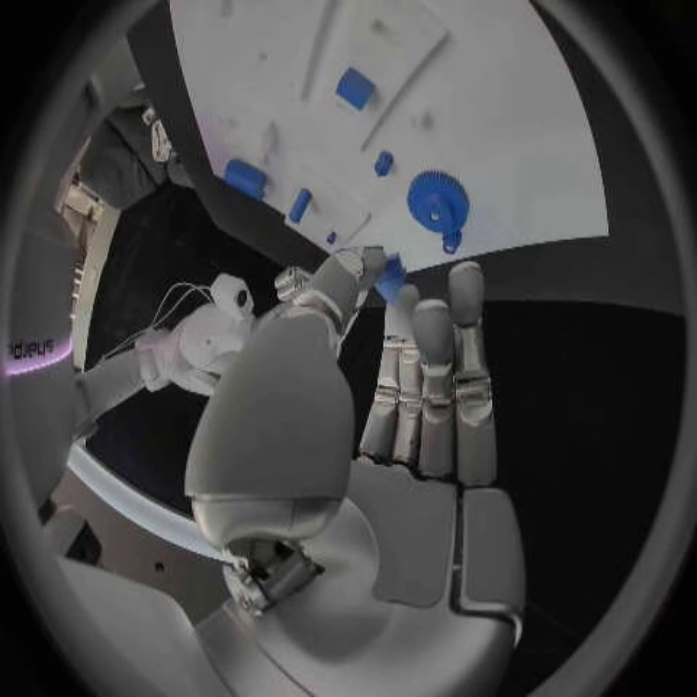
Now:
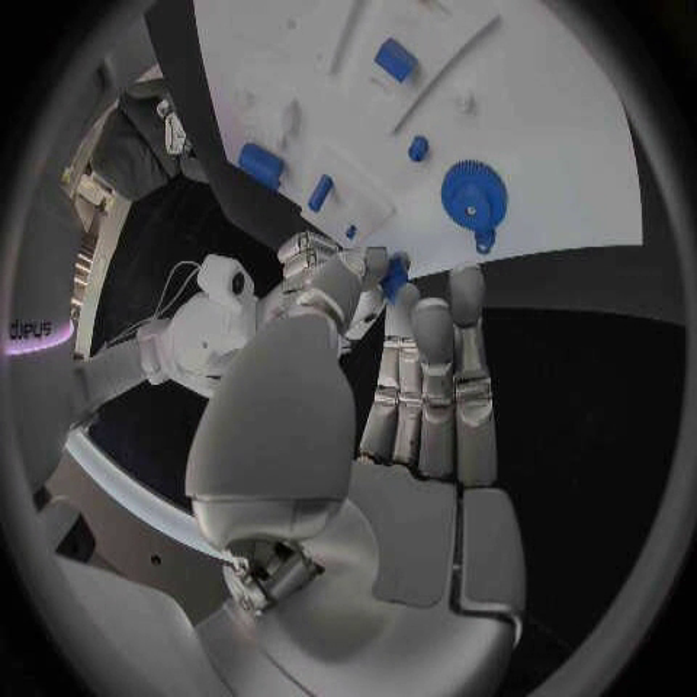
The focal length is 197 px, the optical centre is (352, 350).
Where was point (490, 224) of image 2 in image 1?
[453, 227]
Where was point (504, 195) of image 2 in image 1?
[465, 200]
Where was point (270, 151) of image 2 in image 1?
[254, 166]
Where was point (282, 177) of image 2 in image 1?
[265, 189]
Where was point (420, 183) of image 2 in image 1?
[388, 193]
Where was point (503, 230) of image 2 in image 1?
[466, 231]
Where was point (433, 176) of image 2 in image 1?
[399, 186]
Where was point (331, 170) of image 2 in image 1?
[309, 184]
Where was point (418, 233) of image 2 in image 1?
[392, 236]
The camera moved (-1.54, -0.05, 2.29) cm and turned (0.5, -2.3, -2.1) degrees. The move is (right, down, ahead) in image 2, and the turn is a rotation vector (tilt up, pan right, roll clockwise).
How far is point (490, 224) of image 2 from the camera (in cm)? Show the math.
Match in image 1: (453, 227)
Lens distortion: too large to triangulate
Estimated depth: about 13.8 cm
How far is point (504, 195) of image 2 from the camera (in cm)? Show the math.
Match in image 1: (465, 200)
Lens distortion: too large to triangulate
Estimated depth: about 11.2 cm
